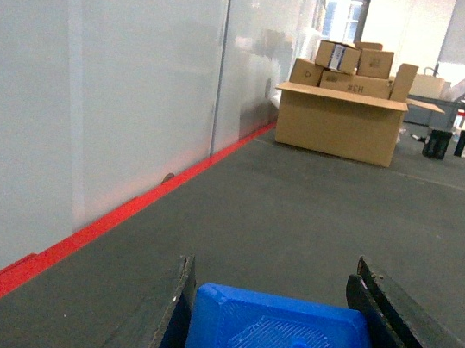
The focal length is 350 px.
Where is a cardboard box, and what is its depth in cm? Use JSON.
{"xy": [336, 56], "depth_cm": 129.7}
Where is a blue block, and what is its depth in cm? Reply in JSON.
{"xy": [251, 336], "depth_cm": 7.0}
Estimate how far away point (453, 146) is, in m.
2.011
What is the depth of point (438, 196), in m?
1.091
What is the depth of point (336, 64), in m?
1.306
